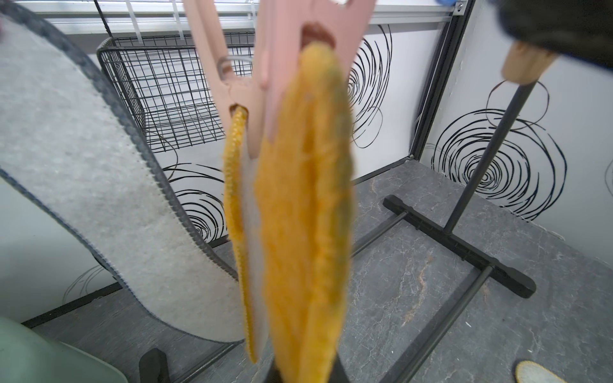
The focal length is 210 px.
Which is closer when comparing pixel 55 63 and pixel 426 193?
pixel 55 63

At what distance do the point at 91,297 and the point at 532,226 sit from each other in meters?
0.992

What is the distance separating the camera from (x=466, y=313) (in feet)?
1.244

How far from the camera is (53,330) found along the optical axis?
37.5 centimetres

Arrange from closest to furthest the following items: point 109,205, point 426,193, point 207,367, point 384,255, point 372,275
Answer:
point 109,205
point 207,367
point 372,275
point 384,255
point 426,193

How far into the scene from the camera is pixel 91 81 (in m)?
0.072

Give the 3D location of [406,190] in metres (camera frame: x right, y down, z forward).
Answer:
(0.298, -0.010, 0.625)

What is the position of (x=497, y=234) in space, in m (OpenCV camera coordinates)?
(0.455, 0.089, 0.502)

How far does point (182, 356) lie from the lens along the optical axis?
340mm

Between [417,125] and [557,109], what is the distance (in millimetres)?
324

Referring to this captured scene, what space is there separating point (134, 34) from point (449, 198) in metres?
0.726

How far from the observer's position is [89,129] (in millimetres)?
77

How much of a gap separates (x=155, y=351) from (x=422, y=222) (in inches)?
22.42

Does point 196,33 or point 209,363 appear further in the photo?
point 209,363

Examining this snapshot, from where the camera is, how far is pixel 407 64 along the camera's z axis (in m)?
0.601

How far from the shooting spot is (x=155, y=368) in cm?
31.4

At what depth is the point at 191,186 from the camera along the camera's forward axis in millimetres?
454
